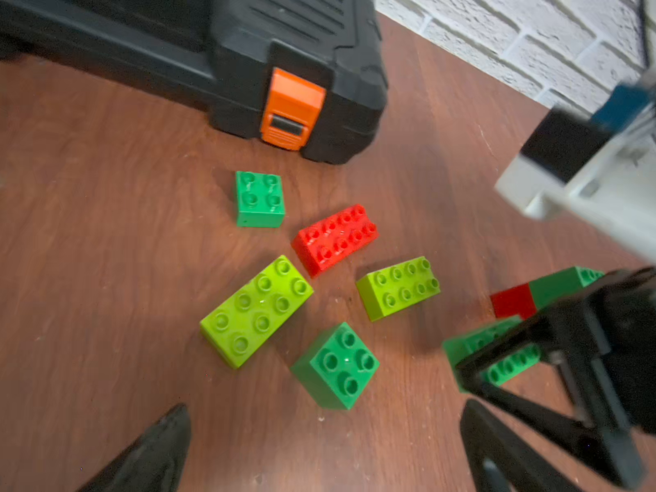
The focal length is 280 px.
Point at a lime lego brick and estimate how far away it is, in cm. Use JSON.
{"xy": [237, 326], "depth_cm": 15.7}
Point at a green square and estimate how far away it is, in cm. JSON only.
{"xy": [259, 188], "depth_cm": 19.7}
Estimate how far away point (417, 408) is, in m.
0.203
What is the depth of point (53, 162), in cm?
16.8
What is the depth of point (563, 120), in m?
0.156
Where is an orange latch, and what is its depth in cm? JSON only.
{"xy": [294, 101], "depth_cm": 19.1}
